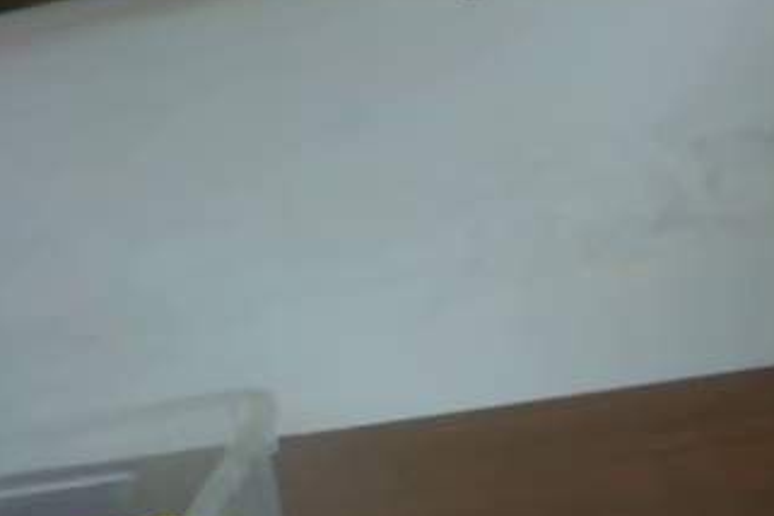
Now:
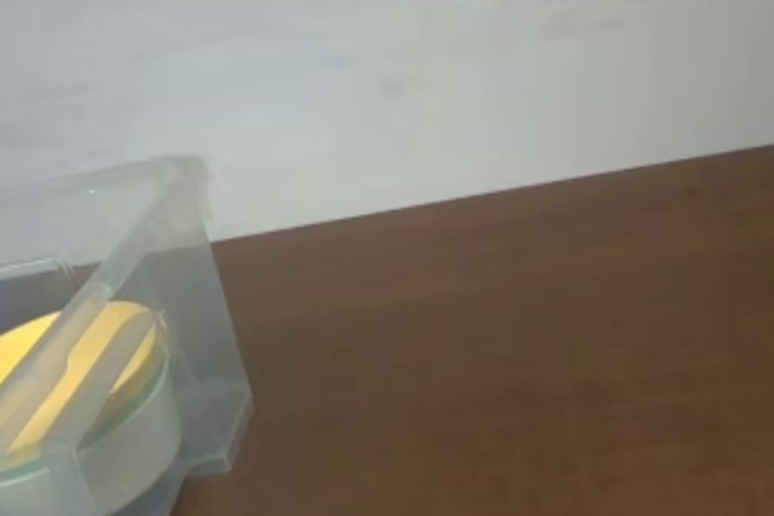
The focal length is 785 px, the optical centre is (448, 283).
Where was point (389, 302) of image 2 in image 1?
[429, 514]
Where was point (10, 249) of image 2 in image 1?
[89, 462]
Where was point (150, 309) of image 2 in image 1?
out of view
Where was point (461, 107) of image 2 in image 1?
[498, 323]
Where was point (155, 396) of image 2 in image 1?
out of view
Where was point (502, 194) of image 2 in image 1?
[535, 402]
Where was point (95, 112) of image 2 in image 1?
[163, 317]
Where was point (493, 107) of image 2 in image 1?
[527, 323]
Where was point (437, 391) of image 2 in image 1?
out of view
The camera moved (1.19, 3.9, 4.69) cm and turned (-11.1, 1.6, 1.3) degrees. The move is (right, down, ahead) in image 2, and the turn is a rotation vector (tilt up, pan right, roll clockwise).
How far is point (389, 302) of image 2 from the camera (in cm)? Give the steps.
In image 1: (429, 514)
Lens distortion: small
Corrected for the turn = (429, 514) rotated by (11.1, -1.6, -1.3) degrees = (411, 357)
Disparity in y = 357 − 302 = 55 px
Pixels from centre = 357 − 283 = 74 px
Depth = (focal length × move down − pixels from centre × move ahead) / disparity = (785 × 3.9 − 74 × 4.69) / 55 = (3061.5 − 347.06) / 55 = 2714.44 / 55 = 49.4 cm
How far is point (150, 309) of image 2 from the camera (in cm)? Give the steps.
In image 1: out of view, so can't triangulate
Depth by eye ≈ 32.5 cm
